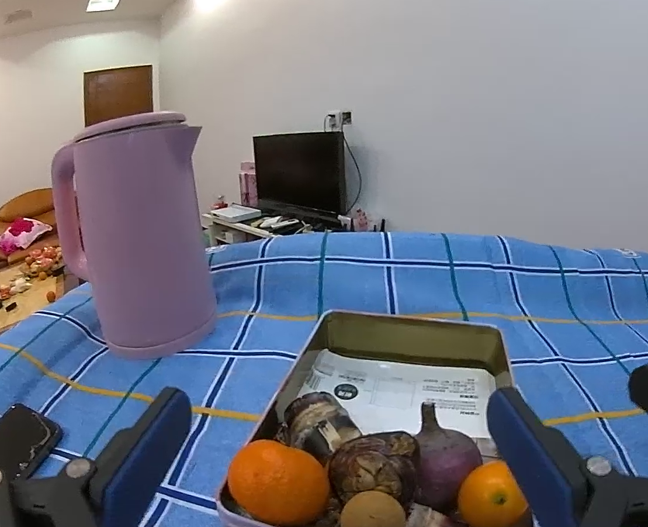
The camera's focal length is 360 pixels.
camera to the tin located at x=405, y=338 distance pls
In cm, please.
29.4 cm

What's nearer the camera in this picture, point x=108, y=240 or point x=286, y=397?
point x=286, y=397

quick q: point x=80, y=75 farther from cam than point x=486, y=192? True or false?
true

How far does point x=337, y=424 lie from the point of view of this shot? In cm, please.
19.1 cm

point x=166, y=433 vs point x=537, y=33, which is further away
point x=537, y=33

